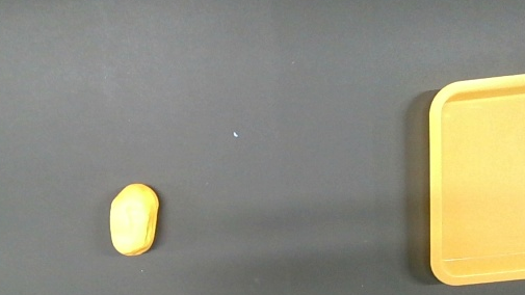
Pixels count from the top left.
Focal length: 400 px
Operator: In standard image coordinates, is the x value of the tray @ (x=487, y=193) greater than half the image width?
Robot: yes
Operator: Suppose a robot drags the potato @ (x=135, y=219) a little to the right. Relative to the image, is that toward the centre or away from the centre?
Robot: toward the centre
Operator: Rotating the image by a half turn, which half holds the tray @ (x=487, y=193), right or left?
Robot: left
